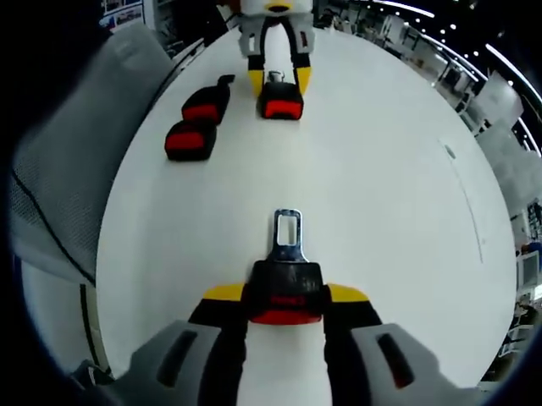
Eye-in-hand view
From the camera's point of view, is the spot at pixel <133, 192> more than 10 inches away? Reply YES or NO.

NO

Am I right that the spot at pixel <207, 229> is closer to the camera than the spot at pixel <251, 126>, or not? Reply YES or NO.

YES

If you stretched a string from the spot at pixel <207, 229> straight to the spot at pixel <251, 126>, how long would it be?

5.2 inches

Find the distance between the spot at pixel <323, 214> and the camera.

6.3 inches

